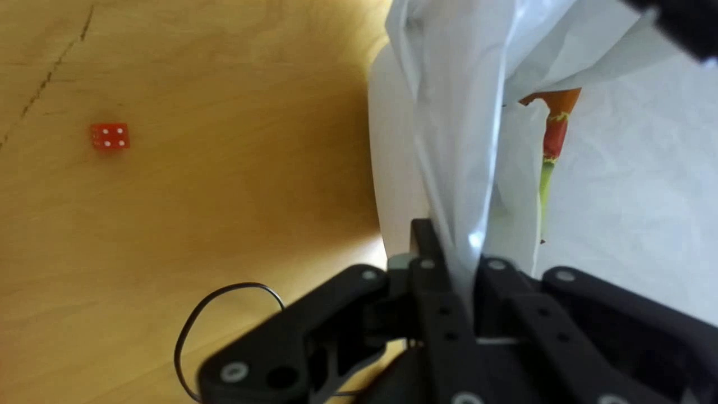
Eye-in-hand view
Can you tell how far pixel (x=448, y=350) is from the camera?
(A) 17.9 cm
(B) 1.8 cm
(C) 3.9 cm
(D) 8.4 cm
D
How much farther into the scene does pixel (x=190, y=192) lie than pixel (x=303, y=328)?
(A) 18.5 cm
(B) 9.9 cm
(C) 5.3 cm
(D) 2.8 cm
A
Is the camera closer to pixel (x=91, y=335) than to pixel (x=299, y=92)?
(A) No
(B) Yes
B
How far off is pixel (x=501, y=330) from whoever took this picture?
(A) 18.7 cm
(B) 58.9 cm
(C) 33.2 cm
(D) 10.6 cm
D
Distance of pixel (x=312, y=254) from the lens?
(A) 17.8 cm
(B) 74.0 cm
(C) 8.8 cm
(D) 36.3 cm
D
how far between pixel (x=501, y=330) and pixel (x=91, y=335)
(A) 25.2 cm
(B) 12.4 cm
A
